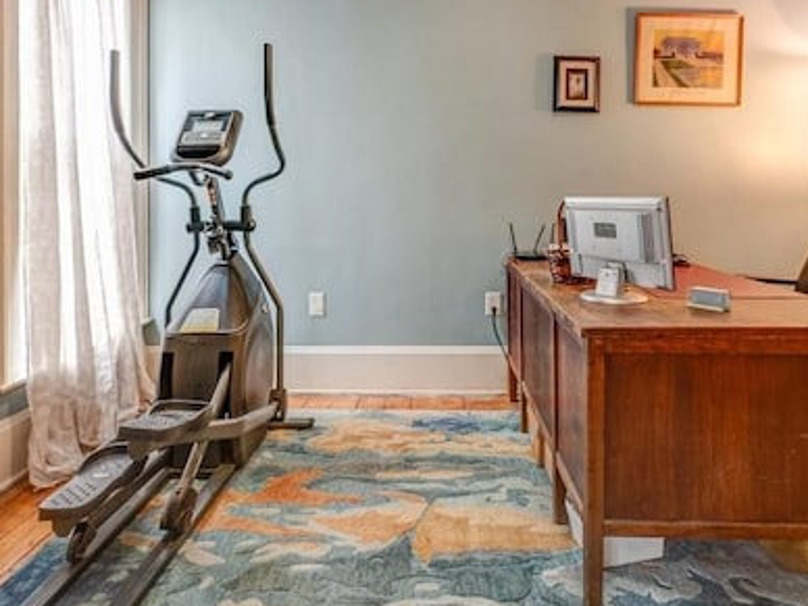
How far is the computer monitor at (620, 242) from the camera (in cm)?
169.6
